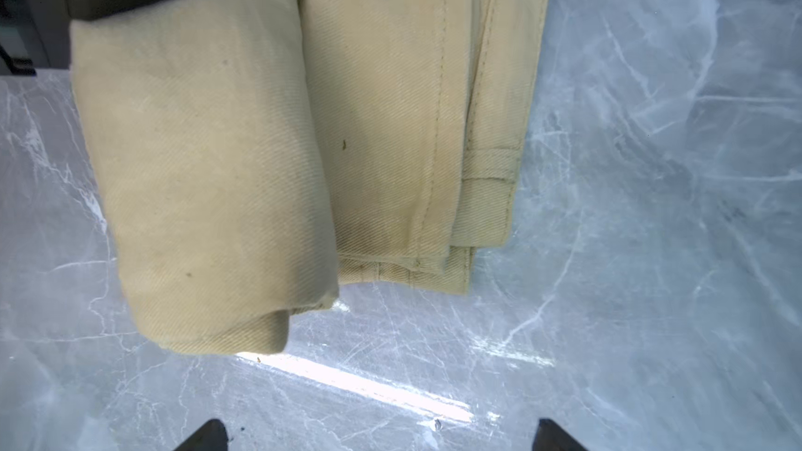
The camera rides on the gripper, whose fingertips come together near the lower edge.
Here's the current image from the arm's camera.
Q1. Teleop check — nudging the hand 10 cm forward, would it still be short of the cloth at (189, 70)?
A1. No.

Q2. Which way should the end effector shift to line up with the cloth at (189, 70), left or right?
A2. Left.

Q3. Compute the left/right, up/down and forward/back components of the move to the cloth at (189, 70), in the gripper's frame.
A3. 7.0 cm to the left, 9.4 cm up and 6.5 cm forward.

